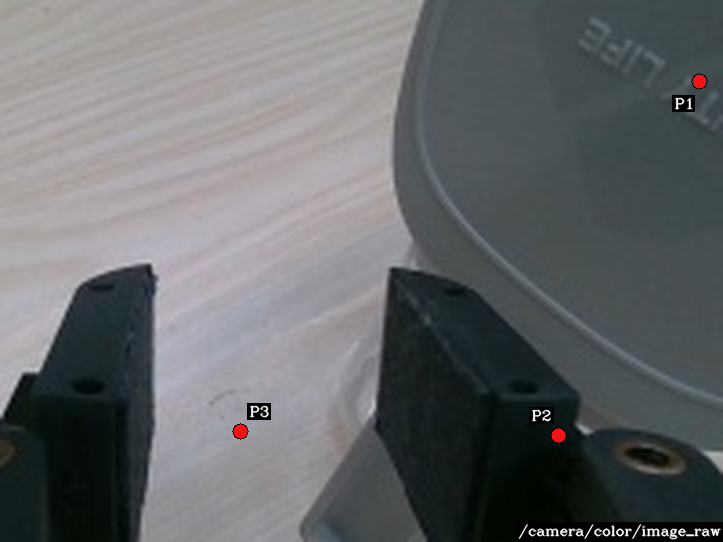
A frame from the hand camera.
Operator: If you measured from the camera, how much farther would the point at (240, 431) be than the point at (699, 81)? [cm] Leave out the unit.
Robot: 11.6
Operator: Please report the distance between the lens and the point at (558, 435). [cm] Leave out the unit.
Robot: 8.3
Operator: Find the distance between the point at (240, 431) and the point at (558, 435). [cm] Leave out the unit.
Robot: 14.1
